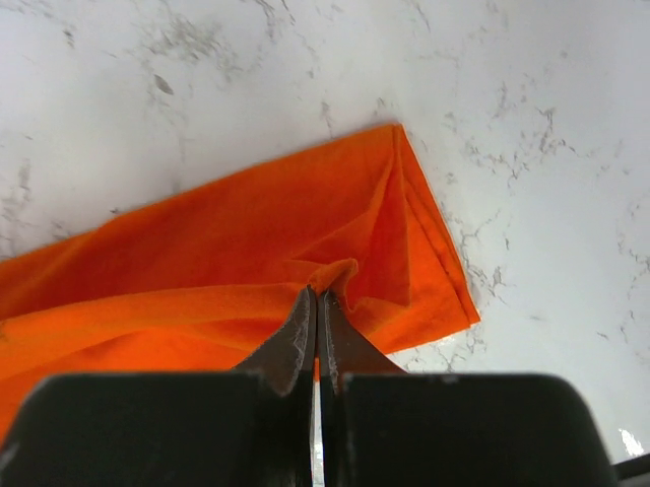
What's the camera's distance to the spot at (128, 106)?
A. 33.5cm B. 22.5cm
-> B
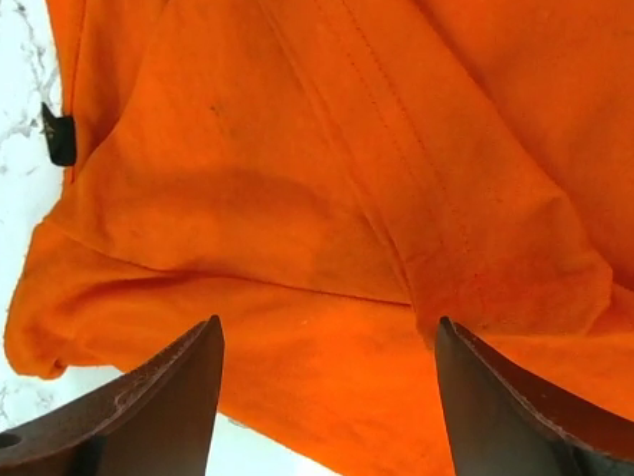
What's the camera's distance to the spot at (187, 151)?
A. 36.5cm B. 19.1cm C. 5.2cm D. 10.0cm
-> B
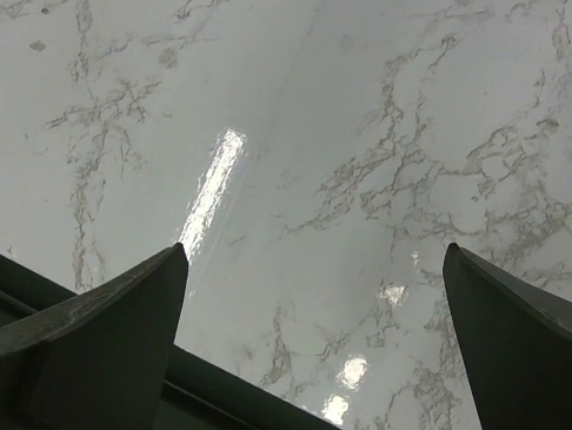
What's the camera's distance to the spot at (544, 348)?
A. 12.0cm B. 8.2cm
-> B
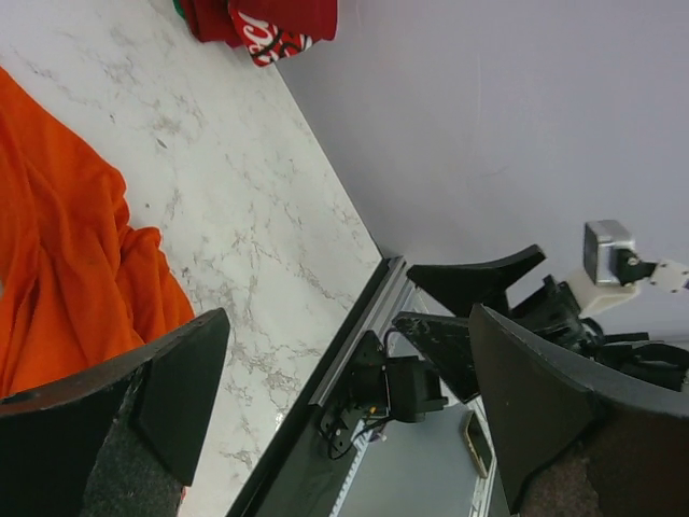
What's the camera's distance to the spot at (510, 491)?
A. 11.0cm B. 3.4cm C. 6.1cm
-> A
